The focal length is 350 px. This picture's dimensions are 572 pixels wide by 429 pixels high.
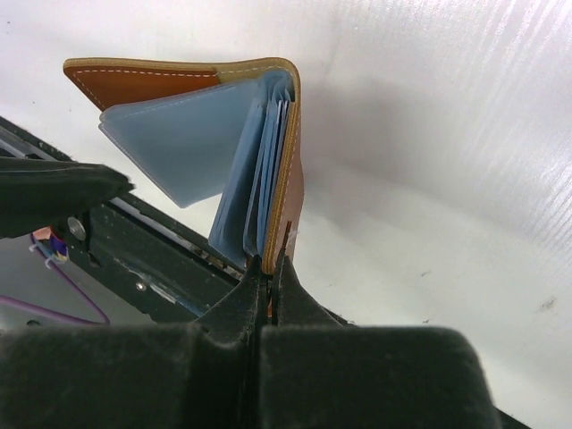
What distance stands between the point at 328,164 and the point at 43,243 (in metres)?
0.45

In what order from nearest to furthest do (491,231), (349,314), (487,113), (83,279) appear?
(487,113) < (491,231) < (349,314) < (83,279)

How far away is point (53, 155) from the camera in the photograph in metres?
0.37

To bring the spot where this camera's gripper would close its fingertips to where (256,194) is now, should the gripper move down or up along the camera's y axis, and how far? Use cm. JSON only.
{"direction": "up", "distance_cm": 2.7}

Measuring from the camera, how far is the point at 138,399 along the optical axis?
0.098 feet

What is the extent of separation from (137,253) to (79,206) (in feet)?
0.83

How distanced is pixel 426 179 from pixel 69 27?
0.29m

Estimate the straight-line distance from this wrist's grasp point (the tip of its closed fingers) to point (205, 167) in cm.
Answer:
5.1

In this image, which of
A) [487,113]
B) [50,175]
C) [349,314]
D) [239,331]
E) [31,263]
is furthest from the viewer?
[31,263]

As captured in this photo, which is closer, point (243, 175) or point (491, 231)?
point (243, 175)

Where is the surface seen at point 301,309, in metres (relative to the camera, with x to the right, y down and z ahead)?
(0.003, 0.023, 0.087)

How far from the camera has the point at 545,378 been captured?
19.9 cm

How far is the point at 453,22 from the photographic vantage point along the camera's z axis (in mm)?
153

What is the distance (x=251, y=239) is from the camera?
11.9 centimetres

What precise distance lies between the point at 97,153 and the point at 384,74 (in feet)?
0.90

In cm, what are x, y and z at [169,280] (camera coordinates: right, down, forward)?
(-12.1, 6.5, 35.5)

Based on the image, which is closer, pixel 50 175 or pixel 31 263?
pixel 50 175

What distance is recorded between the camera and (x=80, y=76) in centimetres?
12.9

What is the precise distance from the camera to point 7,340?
0.111 ft

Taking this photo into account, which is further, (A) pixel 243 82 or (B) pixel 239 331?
(A) pixel 243 82

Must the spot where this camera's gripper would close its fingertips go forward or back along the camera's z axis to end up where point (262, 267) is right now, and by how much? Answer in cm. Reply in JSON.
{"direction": "back", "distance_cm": 3.0}

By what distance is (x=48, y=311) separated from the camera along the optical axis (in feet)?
1.85

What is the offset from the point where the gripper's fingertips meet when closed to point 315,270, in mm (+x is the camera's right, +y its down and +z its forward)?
(25, 19, 103)

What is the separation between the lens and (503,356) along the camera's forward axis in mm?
206

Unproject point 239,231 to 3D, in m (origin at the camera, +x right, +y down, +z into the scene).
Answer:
(-0.017, 0.005, 0.123)

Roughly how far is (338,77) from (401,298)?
0.463 ft

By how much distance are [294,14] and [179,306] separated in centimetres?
29.1
